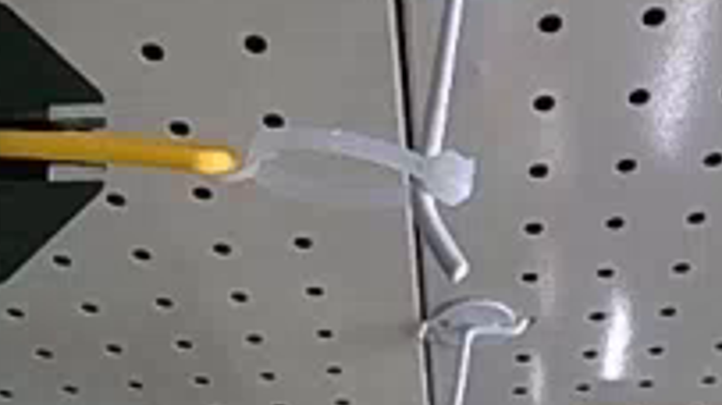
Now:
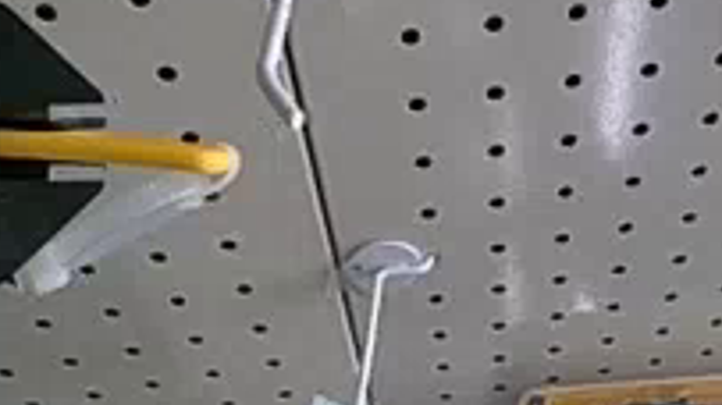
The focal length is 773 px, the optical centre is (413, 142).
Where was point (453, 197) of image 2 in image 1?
[560, 264]
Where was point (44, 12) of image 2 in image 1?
[151, 51]
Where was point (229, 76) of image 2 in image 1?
[340, 129]
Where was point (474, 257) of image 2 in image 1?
[571, 323]
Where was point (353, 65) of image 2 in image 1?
[476, 128]
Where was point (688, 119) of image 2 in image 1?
out of view
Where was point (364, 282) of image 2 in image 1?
[451, 338]
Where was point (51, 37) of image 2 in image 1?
[155, 77]
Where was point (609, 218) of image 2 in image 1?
out of view
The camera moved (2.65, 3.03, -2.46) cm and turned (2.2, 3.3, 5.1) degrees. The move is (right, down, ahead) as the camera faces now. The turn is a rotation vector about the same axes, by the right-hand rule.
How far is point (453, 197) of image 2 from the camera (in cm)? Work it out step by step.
Same point in image 1: (560, 264)
Lens distortion: small
With the camera's turn undone = (560, 264) rotated by (-2.2, -3.3, -5.1) degrees = (527, 282)
Shift in y = 282 − 197 = 85 px
Pixels from centre = 282 − 142 = 140 px
Depth = (focal length × move down − pixels from centre × move ahead) ÷ shift = (773 × 3.03 − 140 × (-2.46)) ÷ 85 = (2342.19 − (-344.4)) ÷ 85 = 2686.59 ÷ 85 = 31.6 cm
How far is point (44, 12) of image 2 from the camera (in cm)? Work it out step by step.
Same point in image 1: (151, 51)
Lens distortion: small
With the camera's turn undone = (151, 51) rotated by (-2.2, -3.3, -5.1) degrees = (95, 105)
Shift in y = 105 − 12 = 93 px
Pixels from centre = 105 − 142 = -37 px
Depth = (focal length × move down − pixels from centre × move ahead) ÷ shift = (773 × 3.03 − (-37) × (-2.46)) ÷ 93 = (2342.19 − 91.02) ÷ 93 = 2251.17 ÷ 93 = 24.2 cm
